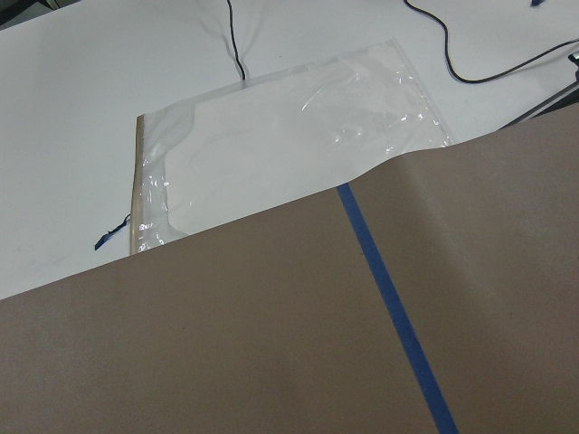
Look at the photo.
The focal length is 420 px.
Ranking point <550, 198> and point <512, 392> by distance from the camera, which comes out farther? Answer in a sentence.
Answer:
From the camera's viewpoint, the farther of point <550, 198> and point <512, 392> is point <550, 198>.
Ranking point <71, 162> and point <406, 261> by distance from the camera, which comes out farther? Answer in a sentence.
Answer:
From the camera's viewpoint, the farther of point <71, 162> and point <406, 261> is point <71, 162>.
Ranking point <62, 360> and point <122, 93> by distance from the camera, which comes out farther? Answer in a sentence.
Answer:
From the camera's viewpoint, the farther of point <62, 360> and point <122, 93> is point <122, 93>.
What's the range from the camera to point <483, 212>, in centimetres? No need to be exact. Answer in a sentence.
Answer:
Point <483, 212> has a depth from the camera of 30 centimetres.
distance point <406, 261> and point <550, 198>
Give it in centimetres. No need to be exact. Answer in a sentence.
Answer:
The 3D distance between point <406, 261> and point <550, 198> comes to 11 centimetres.
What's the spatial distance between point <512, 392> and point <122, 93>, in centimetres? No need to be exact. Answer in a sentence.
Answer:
The real-world distance between point <512, 392> and point <122, 93> is approximately 62 centimetres.
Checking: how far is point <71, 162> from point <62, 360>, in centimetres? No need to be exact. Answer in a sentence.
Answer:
As the crow flies, point <71, 162> to point <62, 360> is 35 centimetres.
